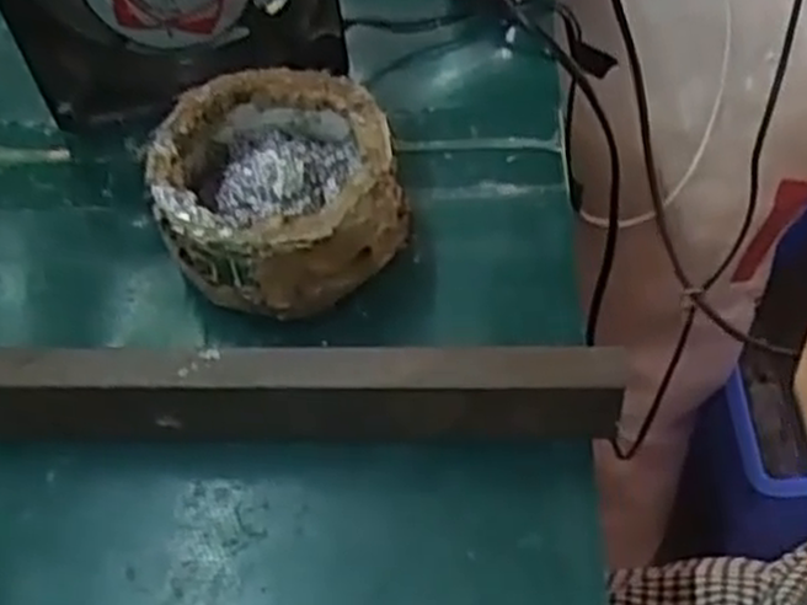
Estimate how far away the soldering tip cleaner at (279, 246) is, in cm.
34.4
